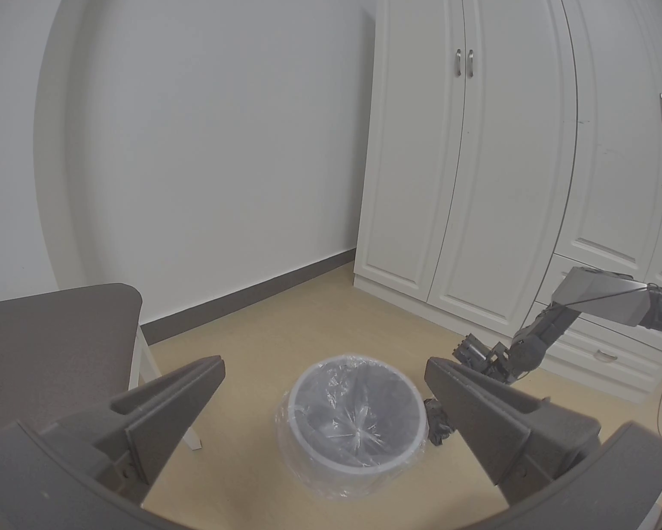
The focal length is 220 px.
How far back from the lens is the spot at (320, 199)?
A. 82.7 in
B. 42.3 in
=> B. 42.3 in
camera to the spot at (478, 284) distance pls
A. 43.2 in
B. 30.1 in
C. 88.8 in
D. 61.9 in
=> B. 30.1 in
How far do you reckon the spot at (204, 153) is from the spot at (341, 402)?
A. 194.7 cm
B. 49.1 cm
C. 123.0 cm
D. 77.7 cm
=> D. 77.7 cm
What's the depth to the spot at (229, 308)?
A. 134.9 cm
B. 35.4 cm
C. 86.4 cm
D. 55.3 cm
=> C. 86.4 cm
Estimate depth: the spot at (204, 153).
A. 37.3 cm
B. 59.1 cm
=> B. 59.1 cm
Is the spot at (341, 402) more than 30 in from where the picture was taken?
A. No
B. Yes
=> A. No
